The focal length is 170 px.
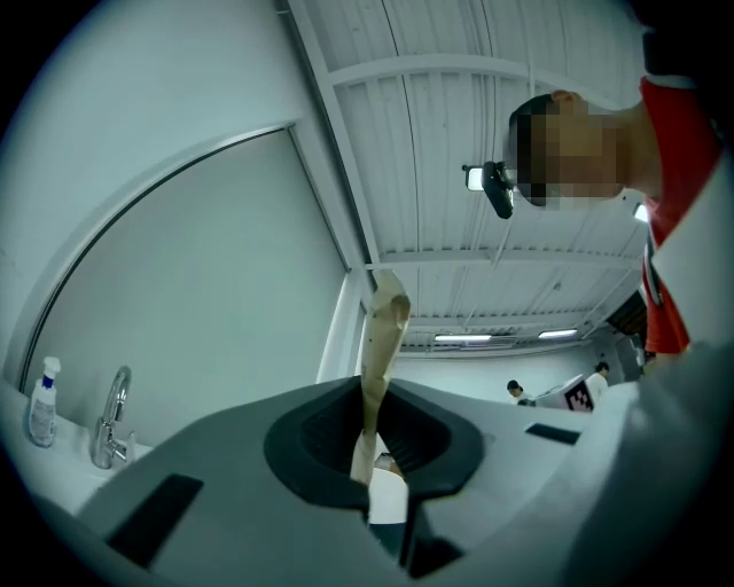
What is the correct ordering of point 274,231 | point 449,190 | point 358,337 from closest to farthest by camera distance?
point 274,231, point 449,190, point 358,337

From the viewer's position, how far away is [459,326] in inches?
121.52

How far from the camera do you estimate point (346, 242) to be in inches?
67.87

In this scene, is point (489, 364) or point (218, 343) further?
point (489, 364)

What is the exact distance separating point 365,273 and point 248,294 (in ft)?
5.050

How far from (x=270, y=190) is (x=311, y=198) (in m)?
0.466

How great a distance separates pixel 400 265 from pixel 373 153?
124.1cm

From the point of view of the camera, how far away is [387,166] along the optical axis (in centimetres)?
135.6

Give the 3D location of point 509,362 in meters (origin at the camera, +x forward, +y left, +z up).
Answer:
(3.668, -3.798, -1.841)

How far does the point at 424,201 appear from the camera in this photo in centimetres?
157.5

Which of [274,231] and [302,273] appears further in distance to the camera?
[302,273]

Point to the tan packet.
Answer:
[381, 344]

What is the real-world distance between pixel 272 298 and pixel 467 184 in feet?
5.206

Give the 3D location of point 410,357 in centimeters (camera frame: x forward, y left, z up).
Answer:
(434.2, -112.7, -167.0)

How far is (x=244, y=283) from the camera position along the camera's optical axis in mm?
728

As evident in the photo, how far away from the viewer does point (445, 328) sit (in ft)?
10.537

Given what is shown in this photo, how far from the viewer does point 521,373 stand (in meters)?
3.425

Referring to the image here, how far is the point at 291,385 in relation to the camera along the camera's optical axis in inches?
40.51
